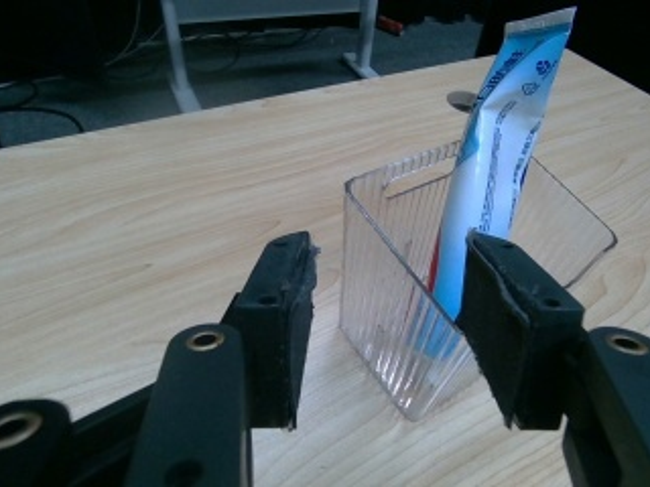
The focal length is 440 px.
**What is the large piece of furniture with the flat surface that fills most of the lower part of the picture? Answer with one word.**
Table

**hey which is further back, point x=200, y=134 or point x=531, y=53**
point x=200, y=134

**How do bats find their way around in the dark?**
Most bats use echolocation, making calls and listening for the echoes.

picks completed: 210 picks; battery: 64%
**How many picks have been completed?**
210 picks

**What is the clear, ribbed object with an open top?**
A transparent plastic container

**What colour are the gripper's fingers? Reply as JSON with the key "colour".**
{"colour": "black"}

